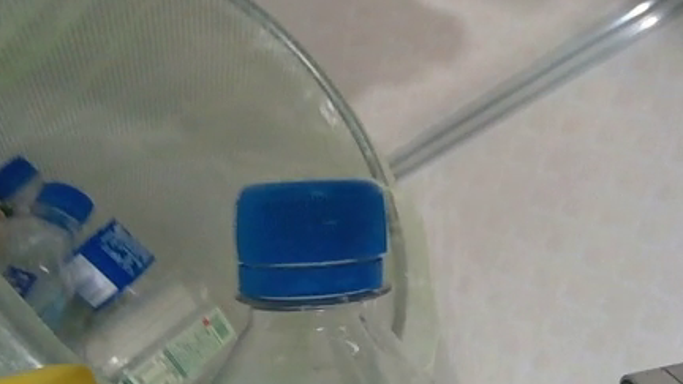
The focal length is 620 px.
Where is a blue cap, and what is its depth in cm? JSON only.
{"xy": [310, 236], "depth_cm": 11.6}
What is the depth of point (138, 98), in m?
0.402
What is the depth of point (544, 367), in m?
0.782
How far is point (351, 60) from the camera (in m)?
0.719
